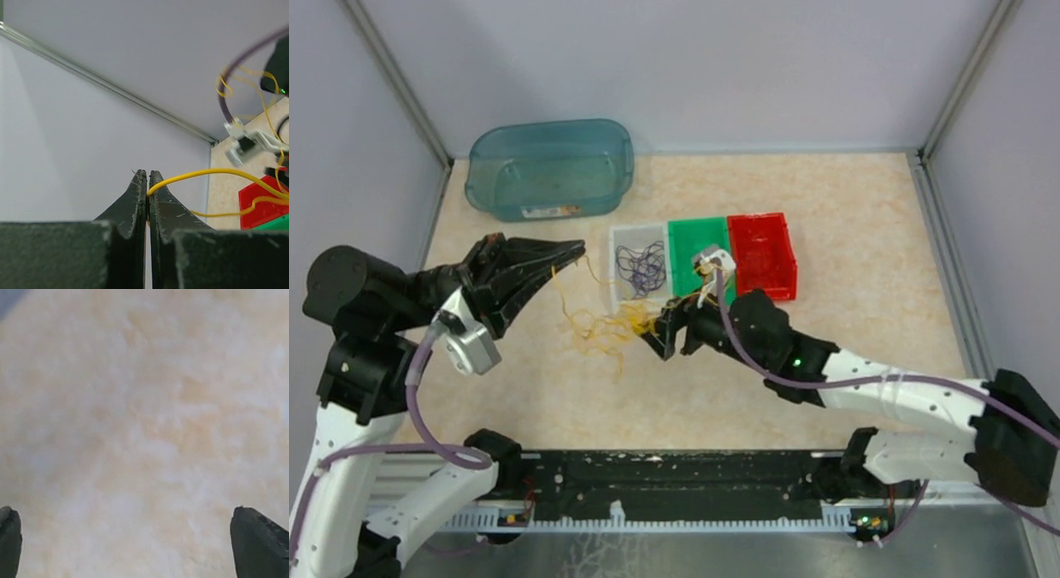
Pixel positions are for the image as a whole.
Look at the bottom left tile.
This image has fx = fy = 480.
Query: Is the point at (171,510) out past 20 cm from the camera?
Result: Yes
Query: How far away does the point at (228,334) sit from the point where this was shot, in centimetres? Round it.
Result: Roughly 45 cm.
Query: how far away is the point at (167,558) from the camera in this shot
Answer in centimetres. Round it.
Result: Roughly 37 cm.
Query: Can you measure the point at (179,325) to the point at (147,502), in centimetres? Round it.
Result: It's about 19 cm.
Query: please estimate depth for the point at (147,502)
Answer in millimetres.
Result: About 405 mm from the camera.
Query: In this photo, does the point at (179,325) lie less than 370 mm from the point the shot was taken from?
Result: No
